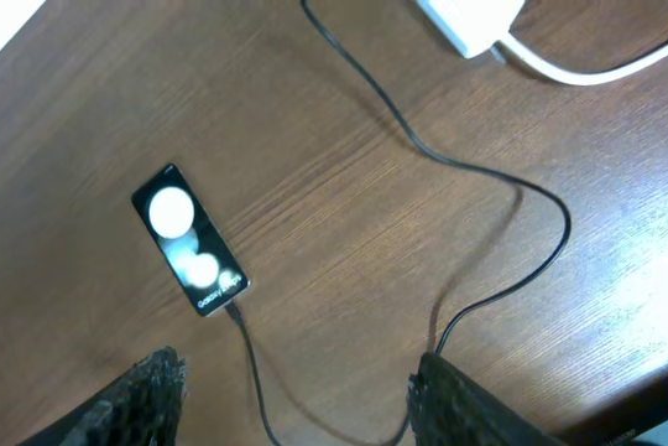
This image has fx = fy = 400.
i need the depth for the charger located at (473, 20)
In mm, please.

The picture puts the charger located at (473, 20) at a depth of 354 mm.

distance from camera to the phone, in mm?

The phone sits 436 mm from the camera.

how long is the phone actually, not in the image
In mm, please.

Measured along its longest side, the phone is about 164 mm.

